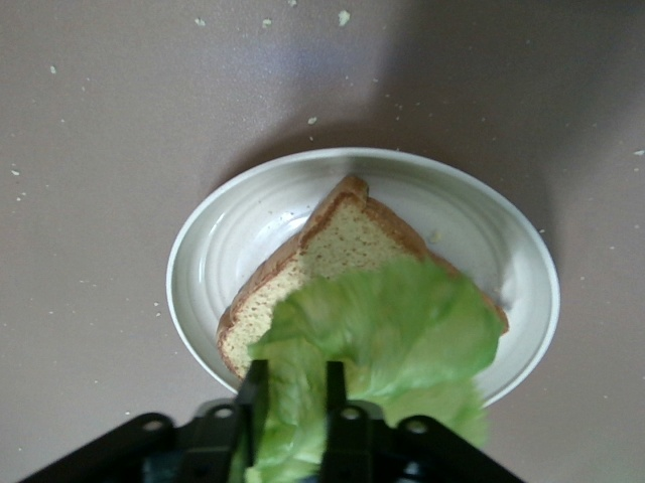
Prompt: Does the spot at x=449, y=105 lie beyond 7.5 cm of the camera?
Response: yes

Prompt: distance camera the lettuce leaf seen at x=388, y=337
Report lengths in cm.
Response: 15.2 cm

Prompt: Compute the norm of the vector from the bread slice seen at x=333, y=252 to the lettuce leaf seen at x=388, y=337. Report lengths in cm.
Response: 5.1 cm

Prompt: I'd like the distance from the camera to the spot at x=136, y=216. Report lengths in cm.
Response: 21.6 cm

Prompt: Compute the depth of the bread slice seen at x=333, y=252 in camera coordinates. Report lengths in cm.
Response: 18.5 cm

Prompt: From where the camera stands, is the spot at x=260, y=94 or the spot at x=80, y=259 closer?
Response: the spot at x=260, y=94

